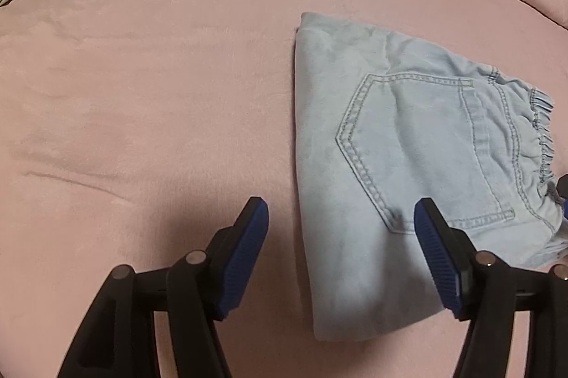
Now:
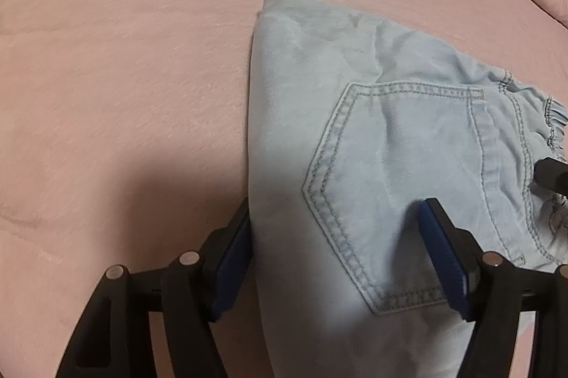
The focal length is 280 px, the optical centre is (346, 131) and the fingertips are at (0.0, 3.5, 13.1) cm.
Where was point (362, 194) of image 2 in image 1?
[377, 144]
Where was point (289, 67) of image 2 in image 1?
[324, 63]
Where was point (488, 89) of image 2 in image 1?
[477, 81]
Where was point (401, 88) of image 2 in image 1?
[404, 76]
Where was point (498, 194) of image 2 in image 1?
[489, 160]
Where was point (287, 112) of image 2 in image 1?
[323, 91]
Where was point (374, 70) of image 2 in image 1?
[384, 66]
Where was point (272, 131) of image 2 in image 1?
[313, 103]
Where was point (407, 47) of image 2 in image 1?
[408, 49]
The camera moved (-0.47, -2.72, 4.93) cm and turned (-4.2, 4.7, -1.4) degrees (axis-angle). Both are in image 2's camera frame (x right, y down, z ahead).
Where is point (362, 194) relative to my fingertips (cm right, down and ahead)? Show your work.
Same point in image 1: (377, 144)
Lens distortion: small
Without the rotation = (377, 144) rotated by (4.2, -4.7, 1.4) degrees = (354, 124)
Shift in y = 124 - 194 = -70 px
Pixels from centre = 124 - 131 = -7 px
Depth = (focal length * move down - pixels from centre * move ahead) / shift = (280 * (-2.72) - (-7) * 4.93) / (-70) = (-761.6 - (-34.51)) / (-70) = -727.09 / (-70) = 10.4 cm
Right of the camera = (x - centre x) * depth / focal length = (362 - 346) * 10.4 / 280 = 0.6 cm
Down from the camera = (y - centre y) * depth / focal length = (194 - 131) * 10.4 / 280 = 2.3 cm
Offset = (right, down, depth) - fingertips = (0.6, 2.3, 10.4) - (0.0, 3.5, 13.1) = (0.6, -1.2, -2.7) cm
Between the fingers? maybe
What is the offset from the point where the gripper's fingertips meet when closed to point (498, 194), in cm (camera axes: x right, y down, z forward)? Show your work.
Same point in image 1: (489, 160)
Lens distortion: too large to triangulate
Depth: about 13.9 cm
Right of the camera: about 8.6 cm
Down from the camera: about 3.6 cm
Offset = (right, down, depth) - fingertips = (8.6, 3.6, 13.9) - (0.0, 3.5, 13.1) = (8.6, 0.1, 0.8) cm
Between the fingers? no
